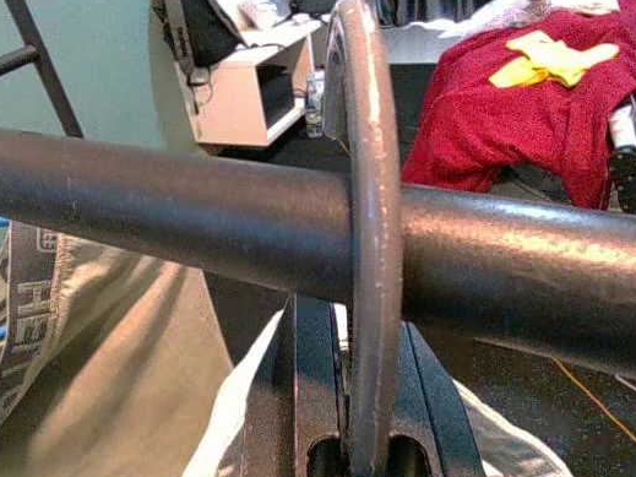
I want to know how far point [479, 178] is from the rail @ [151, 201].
1057 millimeters
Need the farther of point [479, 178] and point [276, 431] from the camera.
point [479, 178]
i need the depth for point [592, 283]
70 millimeters
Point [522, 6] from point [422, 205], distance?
1498 millimeters
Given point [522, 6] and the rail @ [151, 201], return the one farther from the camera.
point [522, 6]
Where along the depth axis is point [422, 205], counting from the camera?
75 millimeters
